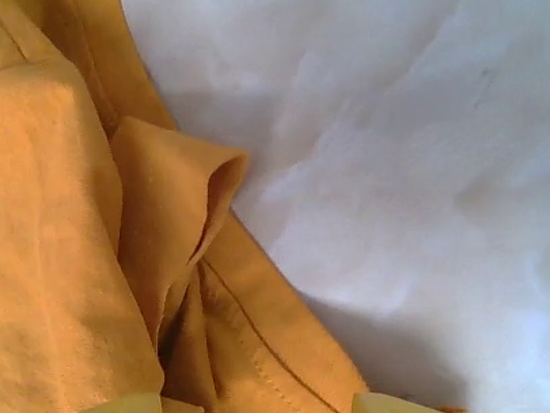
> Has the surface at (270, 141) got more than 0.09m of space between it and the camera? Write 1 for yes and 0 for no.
1
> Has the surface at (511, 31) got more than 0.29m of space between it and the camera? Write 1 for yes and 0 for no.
0
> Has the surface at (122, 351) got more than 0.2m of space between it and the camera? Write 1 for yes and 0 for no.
0
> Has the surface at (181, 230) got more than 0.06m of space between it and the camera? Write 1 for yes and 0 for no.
1
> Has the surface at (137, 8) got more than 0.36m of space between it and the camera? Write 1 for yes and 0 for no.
0
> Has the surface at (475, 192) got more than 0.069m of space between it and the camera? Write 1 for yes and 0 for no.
1
